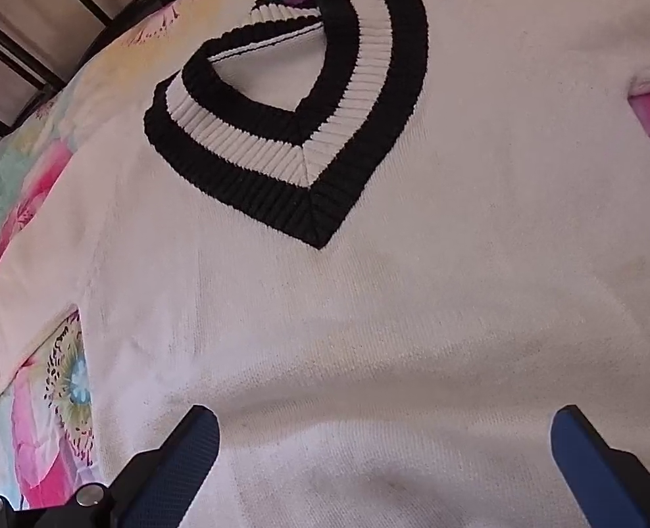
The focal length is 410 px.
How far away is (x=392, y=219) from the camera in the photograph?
186mm

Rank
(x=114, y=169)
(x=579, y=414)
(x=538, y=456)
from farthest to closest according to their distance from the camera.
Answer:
(x=114, y=169)
(x=538, y=456)
(x=579, y=414)

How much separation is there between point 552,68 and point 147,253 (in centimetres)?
26.1

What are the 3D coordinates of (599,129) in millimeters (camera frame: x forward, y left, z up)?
(160, -133, 71)

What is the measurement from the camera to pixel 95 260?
0.841ft

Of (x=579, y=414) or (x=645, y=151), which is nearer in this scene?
(x=579, y=414)

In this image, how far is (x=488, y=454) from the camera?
0.132 meters

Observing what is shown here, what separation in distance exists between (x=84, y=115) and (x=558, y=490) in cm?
46.5

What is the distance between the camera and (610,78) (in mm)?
165

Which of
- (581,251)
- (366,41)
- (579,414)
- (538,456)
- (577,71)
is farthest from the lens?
(366,41)

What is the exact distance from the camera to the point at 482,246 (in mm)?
164

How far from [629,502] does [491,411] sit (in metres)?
0.087

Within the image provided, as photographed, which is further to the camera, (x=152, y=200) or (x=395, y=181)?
(x=152, y=200)

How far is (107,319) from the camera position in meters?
0.231

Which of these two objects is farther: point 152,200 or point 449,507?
point 152,200

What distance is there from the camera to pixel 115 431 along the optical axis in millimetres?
197

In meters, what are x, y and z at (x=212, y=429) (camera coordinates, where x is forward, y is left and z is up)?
(0.106, 0.034, -0.046)

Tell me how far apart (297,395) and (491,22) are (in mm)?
241

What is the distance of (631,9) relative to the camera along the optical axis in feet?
0.564

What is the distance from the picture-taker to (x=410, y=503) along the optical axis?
136 millimetres

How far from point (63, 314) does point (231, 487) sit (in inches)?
7.47

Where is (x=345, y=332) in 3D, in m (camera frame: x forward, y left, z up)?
(0.171, -0.008, -0.029)

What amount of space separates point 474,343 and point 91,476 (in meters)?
0.246
